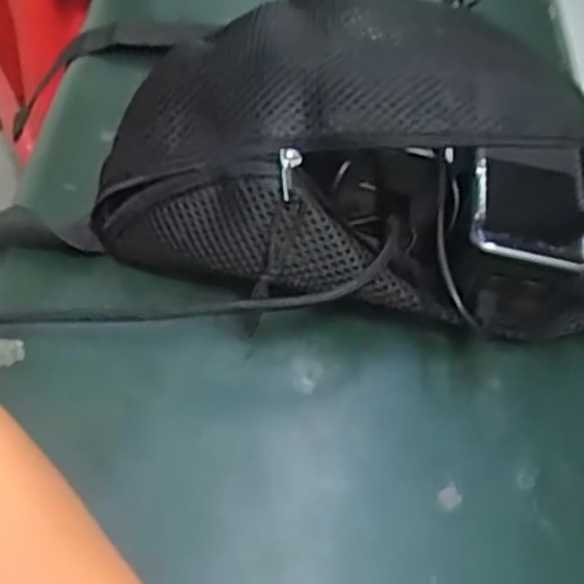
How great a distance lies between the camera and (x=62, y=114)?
56.1 centimetres

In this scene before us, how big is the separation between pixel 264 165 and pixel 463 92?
9.1cm

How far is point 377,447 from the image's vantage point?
0.323 metres

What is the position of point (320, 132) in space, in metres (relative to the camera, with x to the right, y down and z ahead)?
(0.012, -0.066, 0.333)

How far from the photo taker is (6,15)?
42.80 inches

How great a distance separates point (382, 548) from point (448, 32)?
24.4 centimetres

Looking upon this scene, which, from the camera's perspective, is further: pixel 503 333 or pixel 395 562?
pixel 503 333

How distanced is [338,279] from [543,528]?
13.1 centimetres

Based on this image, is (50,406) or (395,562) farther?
(50,406)

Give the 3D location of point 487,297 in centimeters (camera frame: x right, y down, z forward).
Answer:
(8.5, 0.3, 34.4)

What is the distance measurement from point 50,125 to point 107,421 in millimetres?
325

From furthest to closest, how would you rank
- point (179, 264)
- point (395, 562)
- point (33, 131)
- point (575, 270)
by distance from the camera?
point (33, 131), point (179, 264), point (575, 270), point (395, 562)

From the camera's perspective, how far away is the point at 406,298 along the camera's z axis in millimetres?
341

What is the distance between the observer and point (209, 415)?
0.338 metres

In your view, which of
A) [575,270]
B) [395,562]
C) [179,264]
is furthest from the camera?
[179,264]

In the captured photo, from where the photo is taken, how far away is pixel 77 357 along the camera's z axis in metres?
0.352

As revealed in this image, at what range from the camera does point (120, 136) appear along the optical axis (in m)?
0.368

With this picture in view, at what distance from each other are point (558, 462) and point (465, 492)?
0.046 m

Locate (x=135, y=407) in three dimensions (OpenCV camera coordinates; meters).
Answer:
(-0.068, 0.050, 0.338)

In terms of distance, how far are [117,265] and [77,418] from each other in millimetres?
84

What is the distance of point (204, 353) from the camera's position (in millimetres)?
353

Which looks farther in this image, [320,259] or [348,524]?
[320,259]

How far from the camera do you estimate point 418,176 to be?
0.371m
